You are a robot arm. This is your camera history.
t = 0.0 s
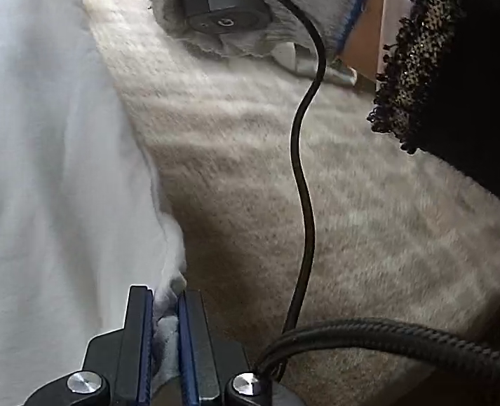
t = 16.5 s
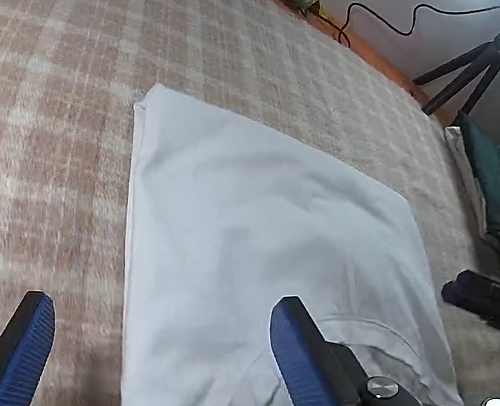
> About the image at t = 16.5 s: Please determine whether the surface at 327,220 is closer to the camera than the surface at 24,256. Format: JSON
{"value": false}
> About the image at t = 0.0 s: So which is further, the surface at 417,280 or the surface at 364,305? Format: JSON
{"value": "surface at 417,280"}
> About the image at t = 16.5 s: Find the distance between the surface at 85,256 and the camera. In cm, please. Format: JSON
{"value_cm": 16.9}
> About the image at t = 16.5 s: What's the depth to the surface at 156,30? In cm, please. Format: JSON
{"value_cm": 27.4}
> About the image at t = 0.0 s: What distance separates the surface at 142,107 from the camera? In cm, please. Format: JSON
{"value_cm": 27.3}
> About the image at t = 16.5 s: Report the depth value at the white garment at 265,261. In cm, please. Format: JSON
{"value_cm": 22.6}
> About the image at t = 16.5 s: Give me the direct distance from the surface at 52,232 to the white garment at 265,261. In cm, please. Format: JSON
{"value_cm": 11.1}
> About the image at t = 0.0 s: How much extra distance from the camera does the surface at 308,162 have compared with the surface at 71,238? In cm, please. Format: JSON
{"value_cm": 14.8}
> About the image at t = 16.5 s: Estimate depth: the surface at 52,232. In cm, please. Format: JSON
{"value_cm": 16.3}
